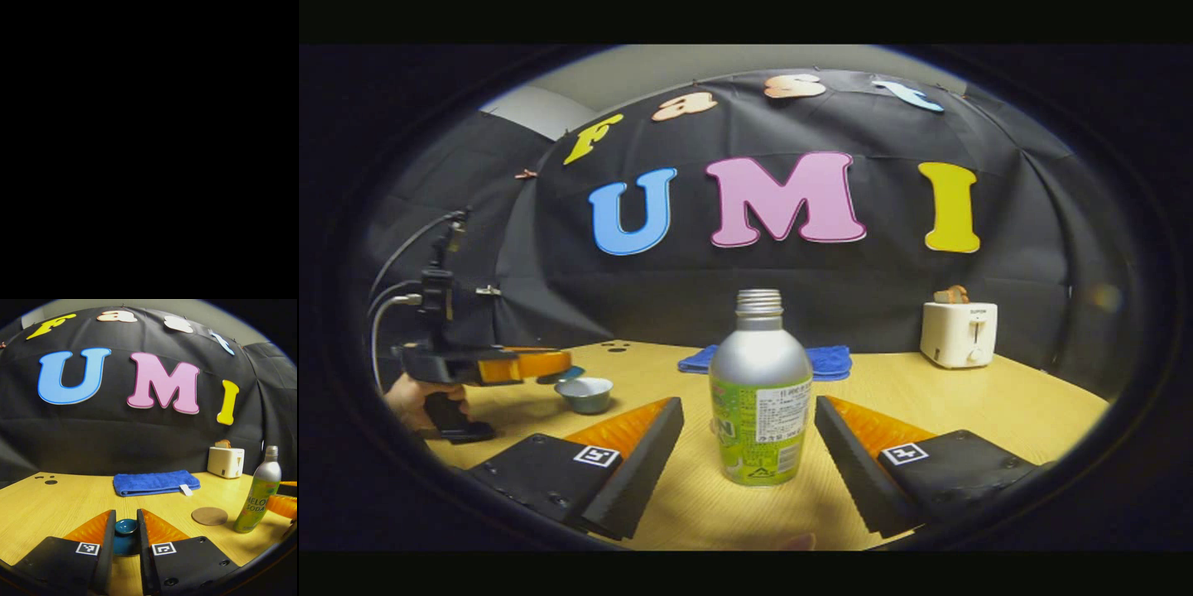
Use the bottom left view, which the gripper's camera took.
the teacup lid at column 126, row 526 or the round brown coaster at column 209, row 516 farther away: the round brown coaster
depth at the white toaster at column 225, row 461: 56.8 cm
distance camera to point column 182, row 438: 61.6 cm
